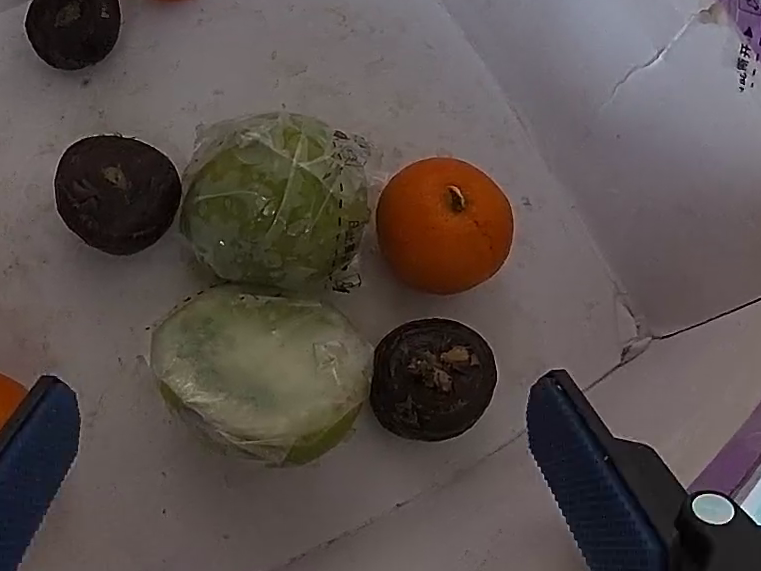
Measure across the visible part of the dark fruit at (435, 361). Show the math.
True size ≈ 3.9 cm
Endpoints: (428, 441), (440, 318)
Size in pixels = √((440 - 428)² + (441 - 318)²) = 124 px
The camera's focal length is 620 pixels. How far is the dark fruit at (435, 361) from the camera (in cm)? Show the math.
Depth = focal length × true size / size in pixels = 620 × 3.9 / 124 = 19.5 cm
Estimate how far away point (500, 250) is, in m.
0.191
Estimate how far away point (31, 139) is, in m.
0.217
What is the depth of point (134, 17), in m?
0.242
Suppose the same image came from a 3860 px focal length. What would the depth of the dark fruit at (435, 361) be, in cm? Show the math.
Depth = focal length × true size / size in pixels = 3860 × 3.9 / 124 = 121.4 cm
